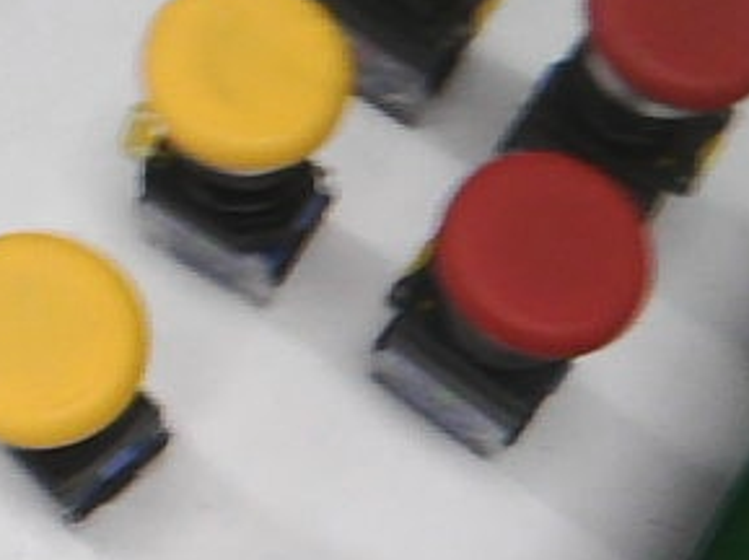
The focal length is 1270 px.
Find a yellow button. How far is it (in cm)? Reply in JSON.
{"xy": [37, 325], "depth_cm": 21.2}
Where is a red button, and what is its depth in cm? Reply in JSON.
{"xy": [688, 16], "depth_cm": 23.5}
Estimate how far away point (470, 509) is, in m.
0.286
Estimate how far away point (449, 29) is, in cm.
27.3
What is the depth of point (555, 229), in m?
0.222
